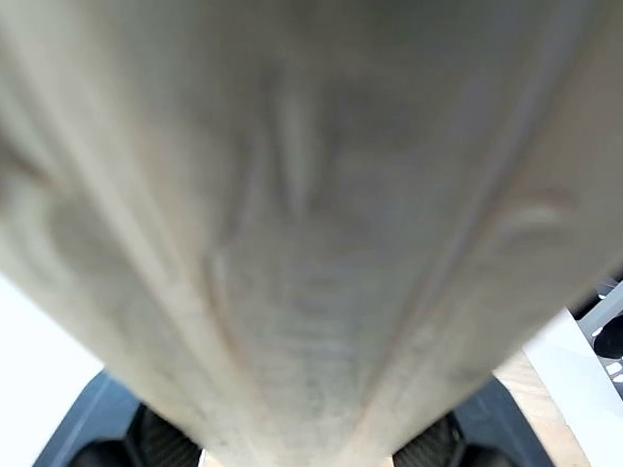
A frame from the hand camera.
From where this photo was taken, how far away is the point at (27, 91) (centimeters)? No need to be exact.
I'd estimate 3 centimeters.

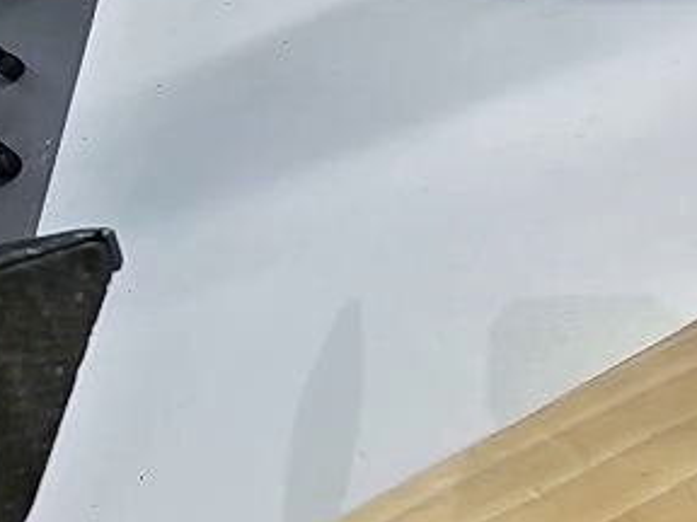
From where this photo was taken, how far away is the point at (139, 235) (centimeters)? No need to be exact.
I'd estimate 26 centimeters.

